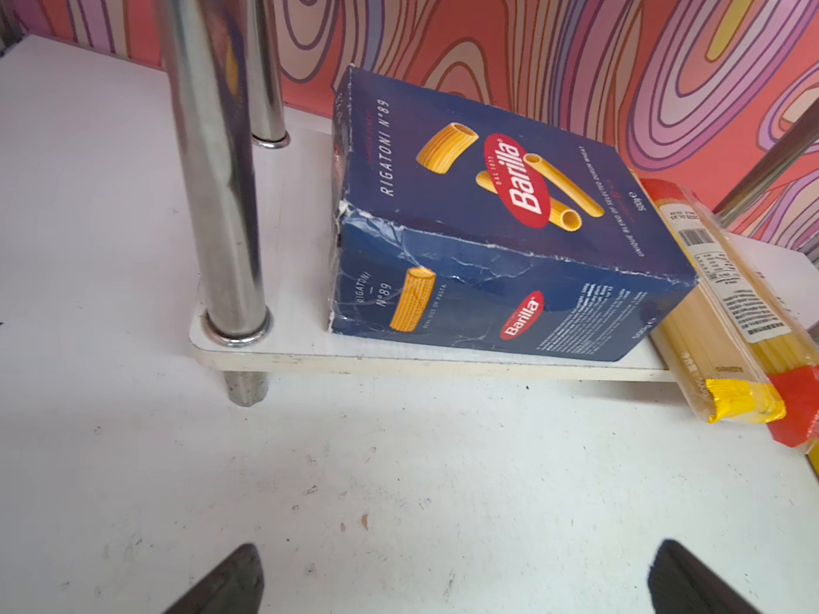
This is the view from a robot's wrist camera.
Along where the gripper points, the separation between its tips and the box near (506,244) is 12.2 cm.
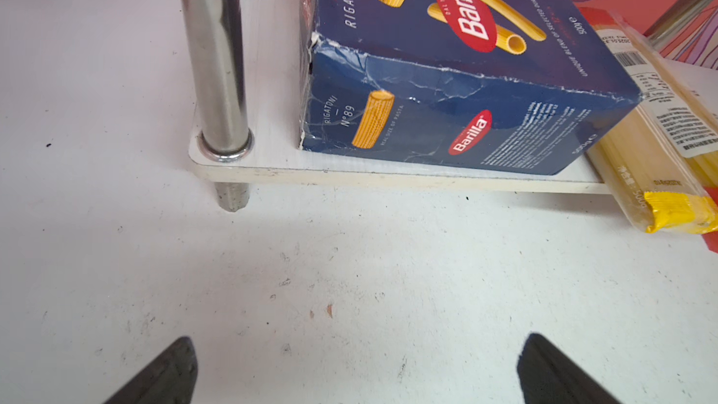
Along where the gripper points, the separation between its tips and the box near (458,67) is 11.0 cm.
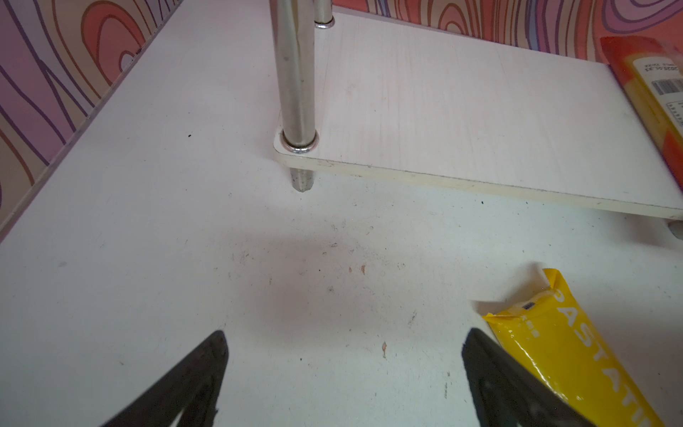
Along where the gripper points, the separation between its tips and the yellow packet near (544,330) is 7.2 cm.
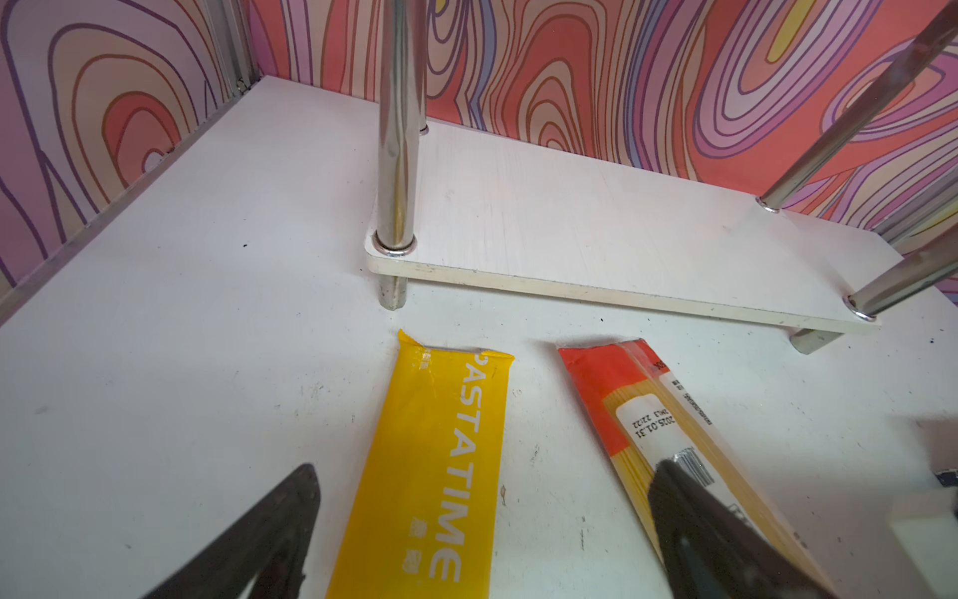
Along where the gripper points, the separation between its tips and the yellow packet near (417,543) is 4.1 cm.
